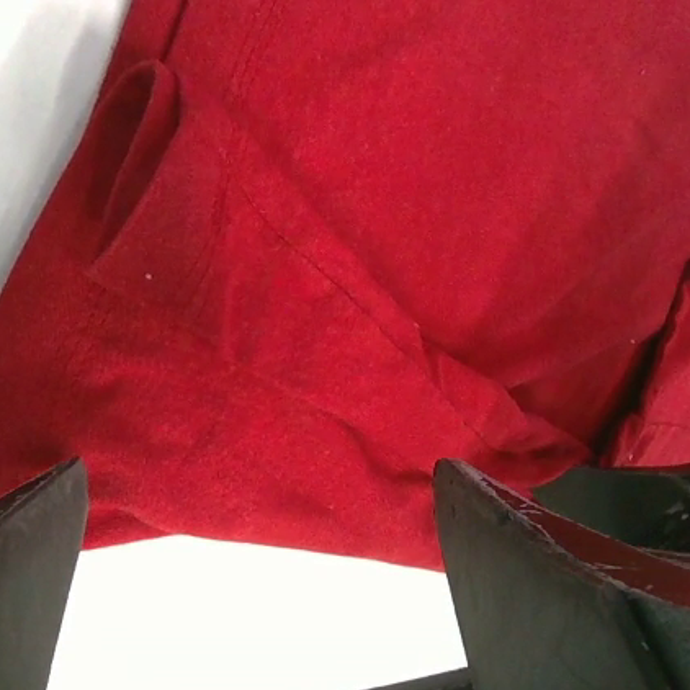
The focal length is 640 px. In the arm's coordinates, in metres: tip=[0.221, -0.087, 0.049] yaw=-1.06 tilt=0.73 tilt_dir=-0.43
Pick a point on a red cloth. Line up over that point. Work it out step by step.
Red cloth: at (353, 244)
Going straight down, the gripper lands at: (179, 413)
Error right in the picture ≈ 0.067 m
Error up in the picture ≈ 0.035 m
Picture right, in the arm's axes = (cos(yaw), sin(yaw)) = (cos(-1.06), sin(-1.06)) = (0.489, -0.872)
Picture up, in the arm's axes = (-sin(yaw), cos(yaw)) = (0.872, 0.489)
Move = error right × picture right + error up × picture up = 0.067 × (0.489, -0.872) + 0.035 × (0.872, 0.489) = (0.063, -0.041) m
Target = tip + move = (0.221, -0.087) + (0.063, -0.041) = (0.284, -0.128) m
Distance to move = √(0.063² + (-0.041)²) = 0.075 m
Lined up already (within 0.02 m)? 0.075 ≥ 0.02, so no
